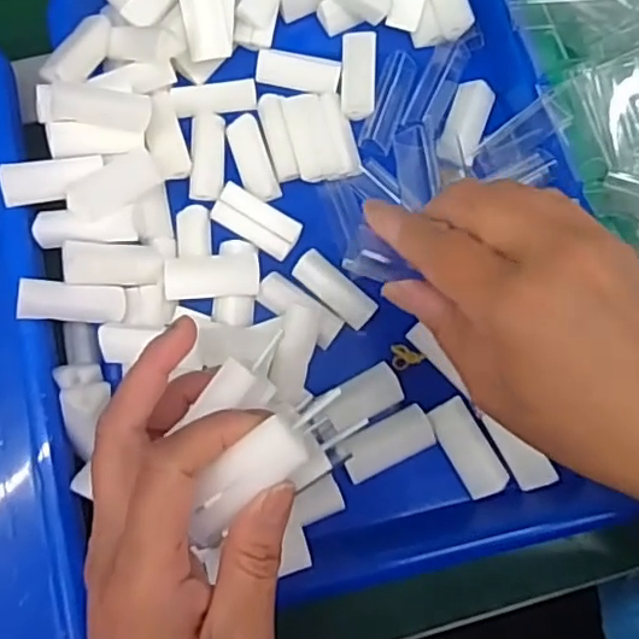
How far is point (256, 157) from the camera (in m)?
0.362
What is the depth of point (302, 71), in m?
0.373
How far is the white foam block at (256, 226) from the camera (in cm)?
35.6
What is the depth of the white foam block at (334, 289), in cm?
35.1
